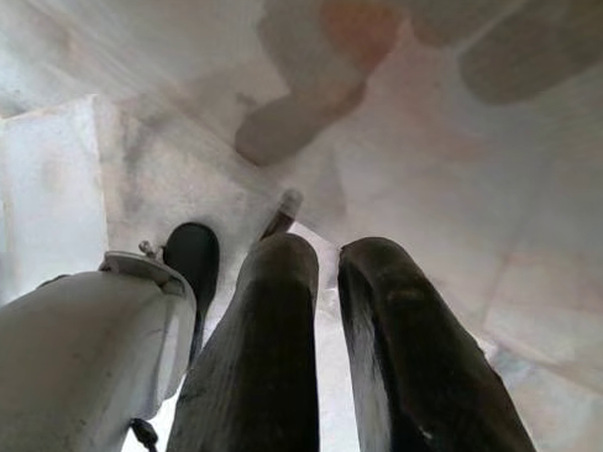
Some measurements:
From the lens, the point at x=80, y=430 is about 0.156 meters away.
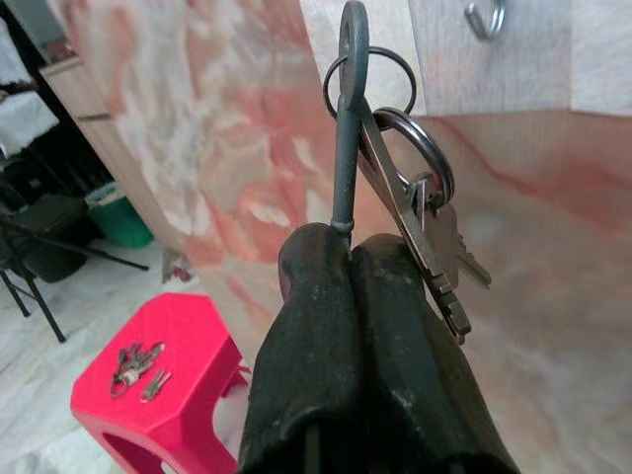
From the lens, the point at x=190, y=237 is about 0.262 meters away.
